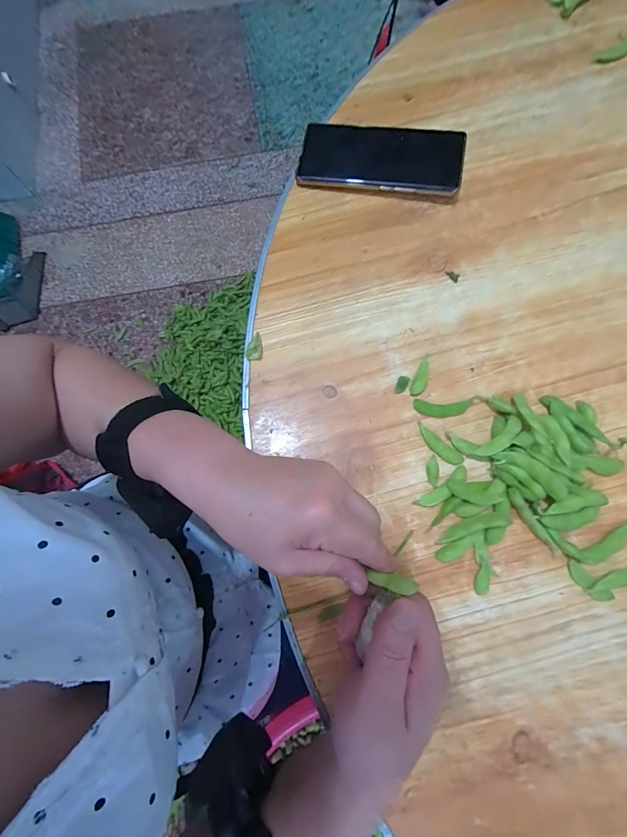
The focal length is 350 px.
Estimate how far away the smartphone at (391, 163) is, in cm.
36.1
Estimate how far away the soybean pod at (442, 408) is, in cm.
30.9
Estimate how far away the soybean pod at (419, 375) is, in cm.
31.6
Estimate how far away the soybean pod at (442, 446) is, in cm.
30.2
